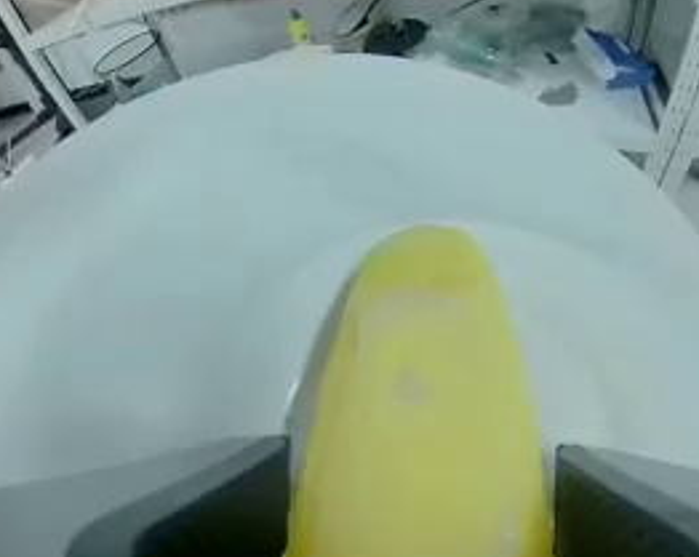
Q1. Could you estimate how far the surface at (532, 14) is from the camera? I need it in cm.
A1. 97.1 centimetres

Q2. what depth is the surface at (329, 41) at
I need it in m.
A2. 1.272 metres

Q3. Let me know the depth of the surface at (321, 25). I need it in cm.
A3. 129.9 centimetres

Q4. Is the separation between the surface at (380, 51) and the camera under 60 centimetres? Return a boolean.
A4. false

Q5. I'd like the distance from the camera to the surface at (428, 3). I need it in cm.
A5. 111.6 centimetres

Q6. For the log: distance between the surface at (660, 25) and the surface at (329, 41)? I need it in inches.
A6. 43.9 inches

